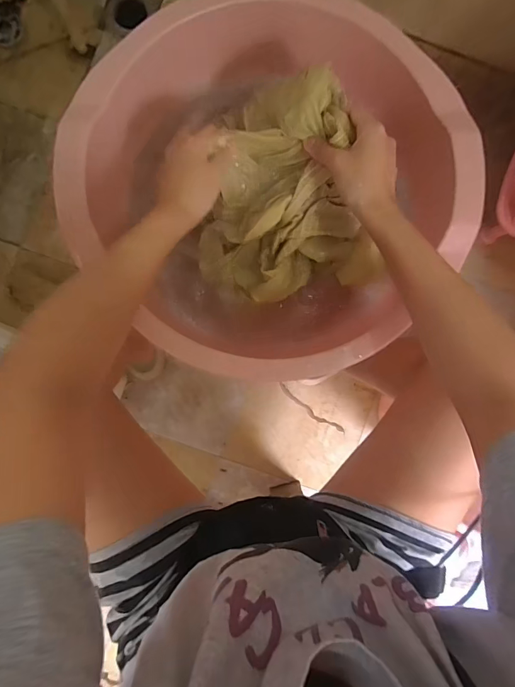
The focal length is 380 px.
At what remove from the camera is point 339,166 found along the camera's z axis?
1.235 feet

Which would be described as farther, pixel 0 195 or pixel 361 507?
pixel 0 195

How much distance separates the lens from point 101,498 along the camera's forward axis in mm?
420

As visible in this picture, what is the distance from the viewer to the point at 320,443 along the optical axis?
895 millimetres

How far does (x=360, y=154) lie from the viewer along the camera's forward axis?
0.368 meters

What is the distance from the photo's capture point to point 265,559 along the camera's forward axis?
0.960 ft

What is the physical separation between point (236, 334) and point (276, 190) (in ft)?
0.616

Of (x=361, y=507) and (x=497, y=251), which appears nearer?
(x=361, y=507)

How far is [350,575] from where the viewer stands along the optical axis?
27.7cm

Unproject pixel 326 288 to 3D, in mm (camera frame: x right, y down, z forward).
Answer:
(91, -73, 499)

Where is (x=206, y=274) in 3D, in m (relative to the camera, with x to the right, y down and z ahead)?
(-0.067, -0.091, 0.497)

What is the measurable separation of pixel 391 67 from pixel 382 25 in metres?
0.046

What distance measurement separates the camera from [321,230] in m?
0.455

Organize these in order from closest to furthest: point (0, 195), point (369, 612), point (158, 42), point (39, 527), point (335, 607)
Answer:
point (39, 527) → point (369, 612) → point (335, 607) → point (158, 42) → point (0, 195)

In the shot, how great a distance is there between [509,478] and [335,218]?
318 mm

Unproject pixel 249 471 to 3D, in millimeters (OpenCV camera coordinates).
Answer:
(-19, 309, 912)

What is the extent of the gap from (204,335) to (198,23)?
1.189ft

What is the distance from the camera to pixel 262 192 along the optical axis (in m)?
0.451

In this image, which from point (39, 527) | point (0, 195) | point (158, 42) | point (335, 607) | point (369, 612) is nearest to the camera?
point (39, 527)

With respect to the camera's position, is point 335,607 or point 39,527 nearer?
point 39,527

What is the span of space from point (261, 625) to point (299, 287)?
366 mm

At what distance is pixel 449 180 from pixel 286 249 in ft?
0.648

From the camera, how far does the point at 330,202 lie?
1.428 ft
